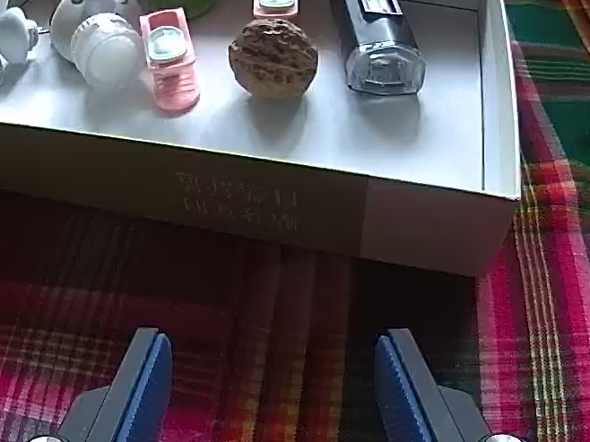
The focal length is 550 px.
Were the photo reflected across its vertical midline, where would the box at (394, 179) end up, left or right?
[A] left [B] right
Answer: [A] left
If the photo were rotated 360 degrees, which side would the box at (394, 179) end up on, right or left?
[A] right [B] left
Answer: [A] right
